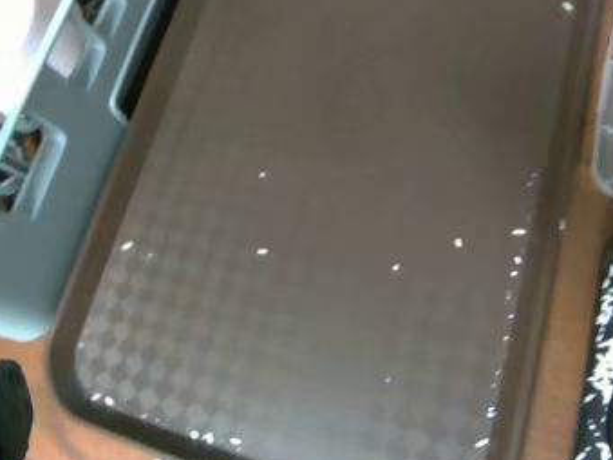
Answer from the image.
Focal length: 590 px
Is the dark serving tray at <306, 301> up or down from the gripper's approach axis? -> Down.
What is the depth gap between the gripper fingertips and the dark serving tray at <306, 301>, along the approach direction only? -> 238 mm.
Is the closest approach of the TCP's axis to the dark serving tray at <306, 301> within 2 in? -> No.
